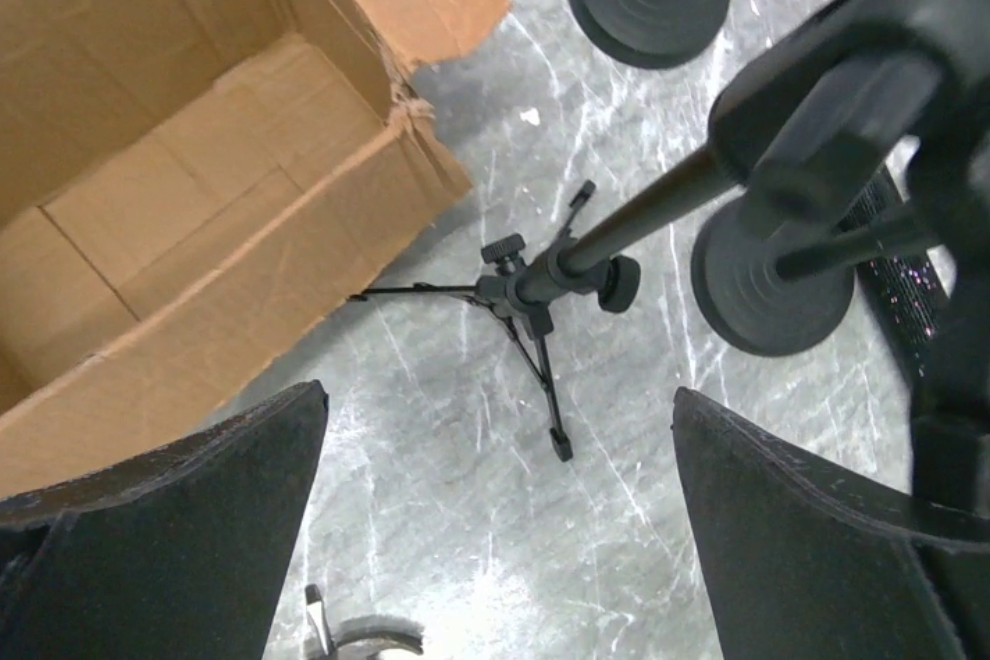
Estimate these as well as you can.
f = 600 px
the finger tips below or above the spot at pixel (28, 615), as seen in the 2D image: above
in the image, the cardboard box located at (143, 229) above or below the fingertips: above
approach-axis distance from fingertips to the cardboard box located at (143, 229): 7.1 inches
